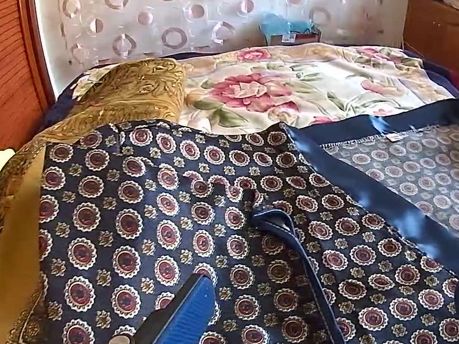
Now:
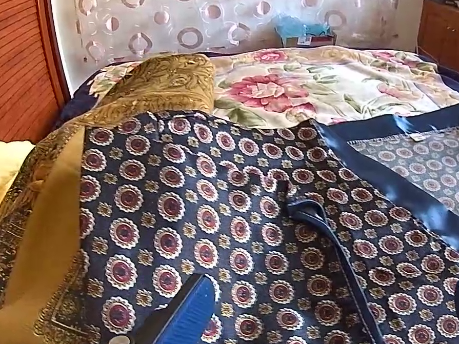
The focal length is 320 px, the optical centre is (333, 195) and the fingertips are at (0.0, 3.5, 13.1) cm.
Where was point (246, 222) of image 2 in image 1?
[210, 235]
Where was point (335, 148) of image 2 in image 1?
[305, 153]
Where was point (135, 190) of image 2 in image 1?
[93, 208]
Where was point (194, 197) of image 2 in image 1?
[153, 212]
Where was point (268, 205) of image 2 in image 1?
[233, 216]
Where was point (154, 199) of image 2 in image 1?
[111, 216]
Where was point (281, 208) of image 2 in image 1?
[247, 219]
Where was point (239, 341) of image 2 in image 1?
out of view
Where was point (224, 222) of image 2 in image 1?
[186, 237]
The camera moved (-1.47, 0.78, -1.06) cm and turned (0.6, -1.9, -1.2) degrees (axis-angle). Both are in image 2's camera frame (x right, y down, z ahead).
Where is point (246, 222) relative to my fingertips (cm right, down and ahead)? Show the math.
Same point in image 1: (210, 235)
Lens distortion: too large to triangulate
Estimated depth ≈ 19.4 cm
Right of the camera = (x - centre x) · depth / focal length = (246 - 333) · 19.4 / 320 = -5.3 cm
Down from the camera = (y - centre y) · depth / focal length = (222 - 195) · 19.4 / 320 = 1.6 cm
Offset = (right, down, depth) - fingertips = (-5.3, 1.6, 19.4) - (0.0, 3.5, 13.1) = (-5.3, -1.9, 6.3) cm
Between the fingers? no
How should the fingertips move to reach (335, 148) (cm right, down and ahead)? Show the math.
Same point in image 1: (305, 153)
Lens distortion: small
Without the rotation = (305, 153) rotated by (-0.6, 1.9, 1.2) degrees = (317, 156)
Disparity in x = 317 - 335 = -18 px
Pixels from centre = 317 - 333 = -16 px
Depth = (focal length · move right - pixels from centre · move ahead) / disparity = (320 · (-1.47) - (-16) · (-1.06)) / (-18) = (-470.4 - 16.96) / (-18) = -487.36 / (-18) = 27.1 cm
Right of the camera = (x - centre x) · depth / focal length = (335 - 333) · 27.1 / 320 = 0.2 cm
Down from the camera = (y - centre y) · depth / focal length = (148 - 195) · 27.1 / 320 = -4.0 cm
Offset = (right, down, depth) - fingertips = (0.2, -4.0, 27.1) - (0.0, 3.5, 13.1) = (0.2, -7.5, 14.0) cm
Between the fingers? no
